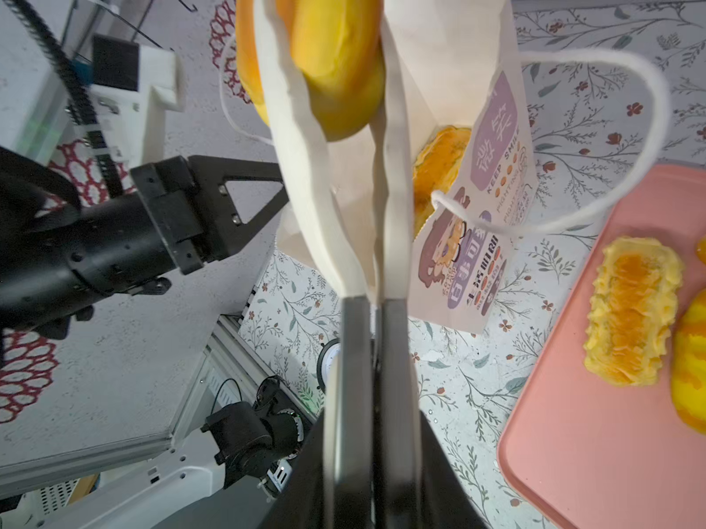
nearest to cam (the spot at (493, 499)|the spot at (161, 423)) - The spot at (493, 499)
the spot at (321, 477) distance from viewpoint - 7.2 centimeters
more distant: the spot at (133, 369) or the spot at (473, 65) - The spot at (133, 369)
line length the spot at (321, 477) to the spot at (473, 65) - 29.2 centimeters
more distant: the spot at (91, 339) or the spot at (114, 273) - The spot at (91, 339)
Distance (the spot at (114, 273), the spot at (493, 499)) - 43.2 centimeters
